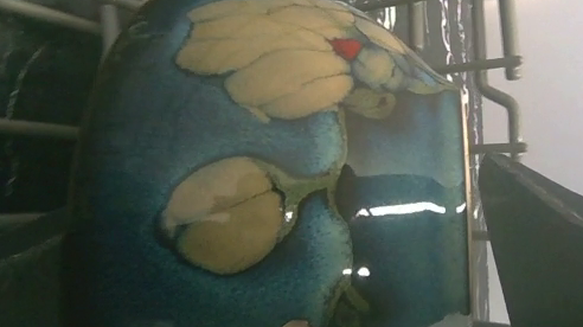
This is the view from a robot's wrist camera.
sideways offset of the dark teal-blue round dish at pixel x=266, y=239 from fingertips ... Left by 1.1 centimetres.
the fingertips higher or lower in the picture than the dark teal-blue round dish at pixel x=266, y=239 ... Higher.
